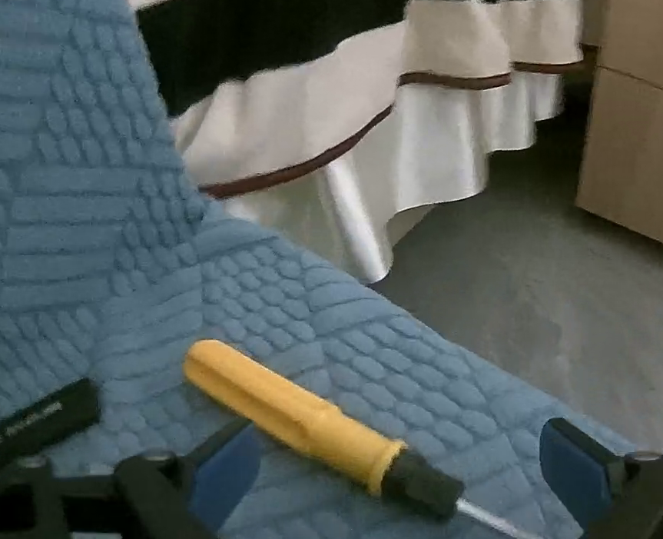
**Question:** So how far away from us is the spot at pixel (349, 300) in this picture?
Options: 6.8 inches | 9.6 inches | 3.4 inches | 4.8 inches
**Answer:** 9.6 inches

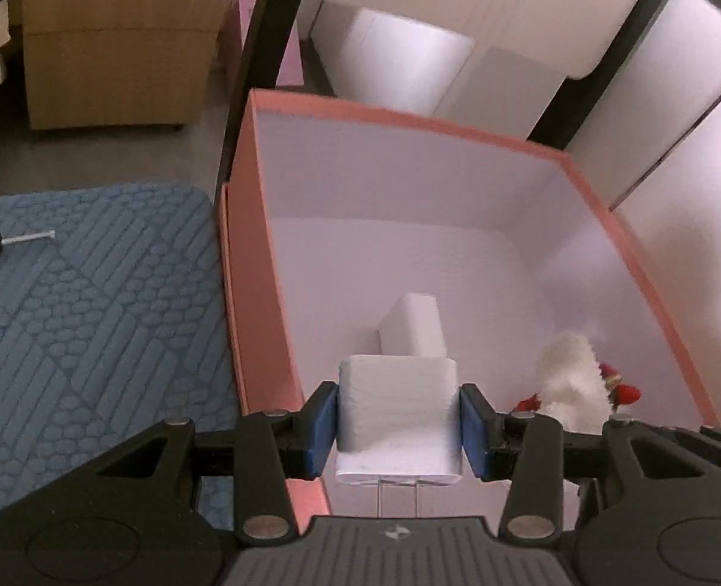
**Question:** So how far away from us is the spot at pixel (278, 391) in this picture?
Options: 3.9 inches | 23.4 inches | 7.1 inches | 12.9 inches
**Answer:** 7.1 inches

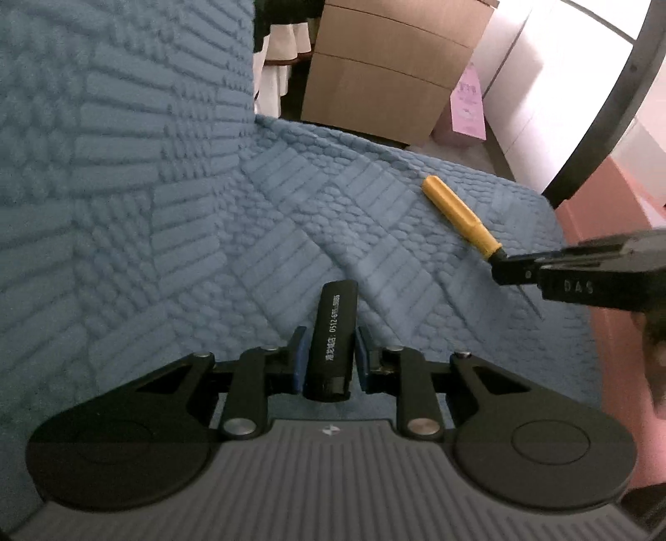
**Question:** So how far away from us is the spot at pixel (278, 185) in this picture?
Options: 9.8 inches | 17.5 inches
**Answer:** 9.8 inches

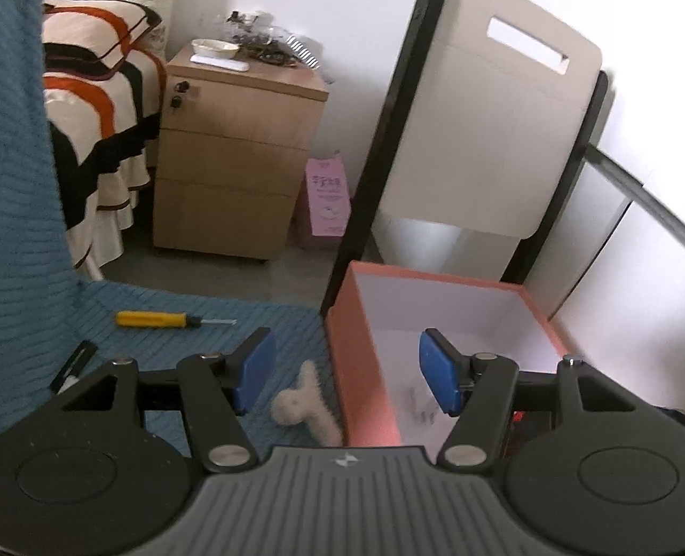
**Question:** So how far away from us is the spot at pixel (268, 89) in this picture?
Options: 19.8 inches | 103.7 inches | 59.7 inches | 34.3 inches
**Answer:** 34.3 inches

